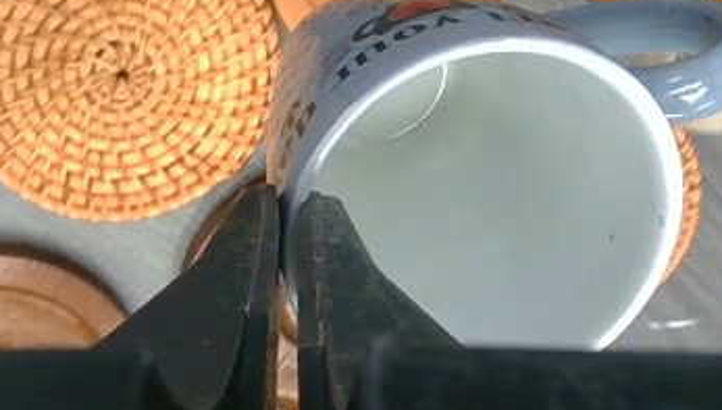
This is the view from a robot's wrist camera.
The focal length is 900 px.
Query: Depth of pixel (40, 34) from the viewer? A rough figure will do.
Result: 11 inches
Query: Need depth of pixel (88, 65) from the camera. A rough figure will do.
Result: 11 inches
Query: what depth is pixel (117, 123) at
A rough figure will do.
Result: 11 inches
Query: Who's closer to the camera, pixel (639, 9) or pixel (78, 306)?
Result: pixel (639, 9)
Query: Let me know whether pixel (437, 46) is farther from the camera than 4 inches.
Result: yes
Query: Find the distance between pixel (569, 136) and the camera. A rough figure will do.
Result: 7 inches
